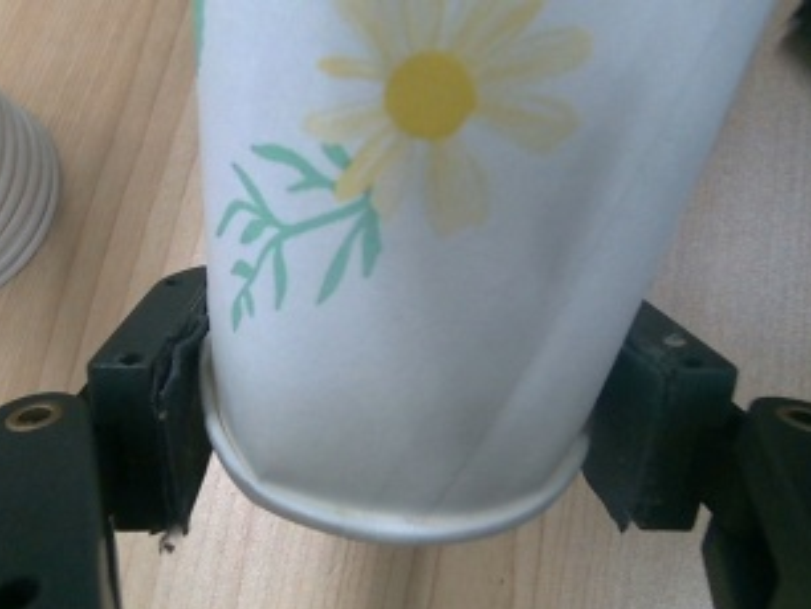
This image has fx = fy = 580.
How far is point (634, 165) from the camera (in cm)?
4.2
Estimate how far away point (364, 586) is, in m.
0.14
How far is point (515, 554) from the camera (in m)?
0.14
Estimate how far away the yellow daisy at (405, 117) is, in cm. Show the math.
Physical span ≈ 1.8 cm
Edges: (311, 117), (576, 117)
Apparent span = 576 - 311 = 265 px
Distance from the camera = focal length * physical span / apparent span = 580 * 1.8 / 265 = 3.9 cm
